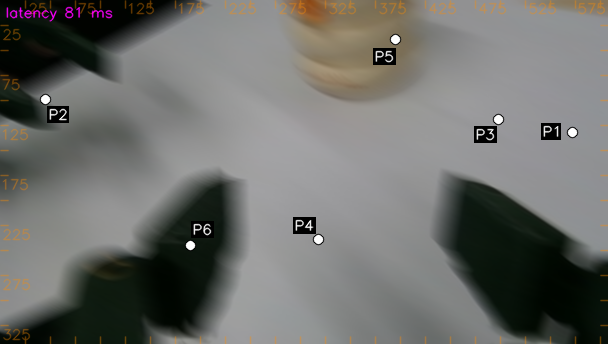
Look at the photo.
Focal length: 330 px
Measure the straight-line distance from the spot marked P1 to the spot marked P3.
42 millimeters

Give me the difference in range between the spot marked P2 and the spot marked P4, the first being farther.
227 millimeters

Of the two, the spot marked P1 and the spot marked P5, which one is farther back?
The spot marked P5

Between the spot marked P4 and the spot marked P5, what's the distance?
157 millimeters

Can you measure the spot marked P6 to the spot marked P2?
491 millimeters

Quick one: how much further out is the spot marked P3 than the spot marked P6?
157 millimeters

